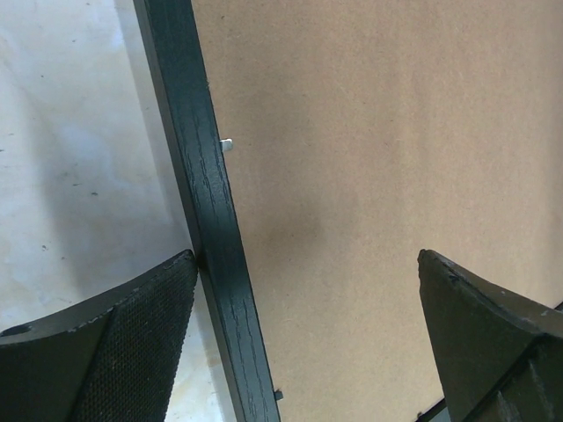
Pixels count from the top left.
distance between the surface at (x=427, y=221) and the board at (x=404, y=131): 56 millimeters
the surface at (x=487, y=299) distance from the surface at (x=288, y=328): 104 millimeters
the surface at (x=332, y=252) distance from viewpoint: 185 millimeters
